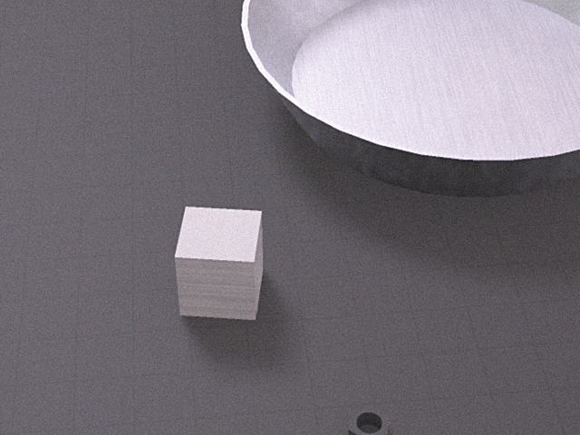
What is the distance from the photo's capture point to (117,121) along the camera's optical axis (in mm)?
648

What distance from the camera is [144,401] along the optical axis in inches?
20.02

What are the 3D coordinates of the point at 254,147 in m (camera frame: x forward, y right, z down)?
(0.633, -0.019, -0.037)

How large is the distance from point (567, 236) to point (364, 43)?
0.183 m

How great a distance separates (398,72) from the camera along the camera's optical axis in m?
0.675

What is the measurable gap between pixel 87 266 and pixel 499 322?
195 mm

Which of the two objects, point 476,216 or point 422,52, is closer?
point 476,216

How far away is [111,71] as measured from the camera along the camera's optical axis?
2.239ft

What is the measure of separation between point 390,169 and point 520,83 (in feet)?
0.398

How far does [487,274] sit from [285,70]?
177 mm

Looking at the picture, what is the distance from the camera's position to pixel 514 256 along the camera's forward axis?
1.878 ft

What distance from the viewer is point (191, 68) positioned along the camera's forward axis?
0.684 m

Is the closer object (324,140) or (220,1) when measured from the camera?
(324,140)

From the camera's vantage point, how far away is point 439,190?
599 mm

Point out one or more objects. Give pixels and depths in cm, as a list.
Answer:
- block [219, 263]: 51.9 cm

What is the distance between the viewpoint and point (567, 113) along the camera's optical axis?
647 mm

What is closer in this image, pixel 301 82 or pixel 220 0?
pixel 301 82

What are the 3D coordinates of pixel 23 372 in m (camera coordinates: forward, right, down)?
(0.520, -0.116, 0.068)
